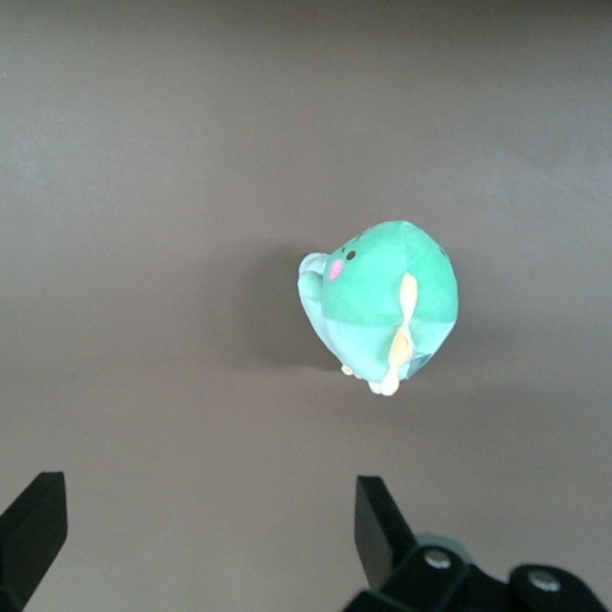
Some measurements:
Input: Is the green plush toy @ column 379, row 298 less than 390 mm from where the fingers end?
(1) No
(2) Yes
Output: 2
